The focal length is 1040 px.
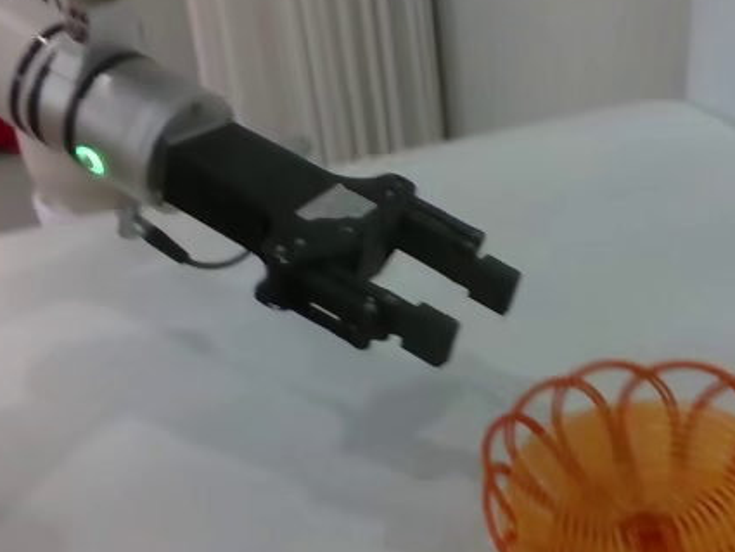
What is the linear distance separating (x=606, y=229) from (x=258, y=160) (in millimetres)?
298

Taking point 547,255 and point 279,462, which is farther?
point 547,255

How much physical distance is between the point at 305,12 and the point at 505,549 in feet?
4.691

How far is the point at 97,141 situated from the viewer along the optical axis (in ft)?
1.348

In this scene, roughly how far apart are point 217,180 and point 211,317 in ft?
0.705

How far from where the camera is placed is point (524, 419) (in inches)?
15.90

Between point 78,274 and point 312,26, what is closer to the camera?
point 78,274

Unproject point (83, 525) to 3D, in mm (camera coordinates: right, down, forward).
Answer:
(-119, 105, 444)

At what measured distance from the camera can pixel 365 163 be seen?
782mm

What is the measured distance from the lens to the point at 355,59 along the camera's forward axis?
5.697ft

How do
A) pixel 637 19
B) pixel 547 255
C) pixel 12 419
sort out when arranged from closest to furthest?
pixel 12 419
pixel 547 255
pixel 637 19

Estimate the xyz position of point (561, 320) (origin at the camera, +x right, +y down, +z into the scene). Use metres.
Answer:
(0.101, 0.023, 0.542)

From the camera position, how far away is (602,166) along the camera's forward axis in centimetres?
72.4

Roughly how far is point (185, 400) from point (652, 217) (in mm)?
306

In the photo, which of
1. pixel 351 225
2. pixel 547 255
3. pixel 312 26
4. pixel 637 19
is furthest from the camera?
pixel 312 26

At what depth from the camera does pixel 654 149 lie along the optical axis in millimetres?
738

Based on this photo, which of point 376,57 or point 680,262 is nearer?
point 680,262

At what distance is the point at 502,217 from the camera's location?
67.1 centimetres

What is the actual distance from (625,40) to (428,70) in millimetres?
655

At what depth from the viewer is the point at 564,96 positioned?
1.335 metres

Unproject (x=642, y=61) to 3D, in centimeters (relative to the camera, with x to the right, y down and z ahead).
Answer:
(29.6, -23.1, 112.7)

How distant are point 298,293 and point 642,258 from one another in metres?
0.283

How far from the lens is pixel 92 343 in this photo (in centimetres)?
58.8
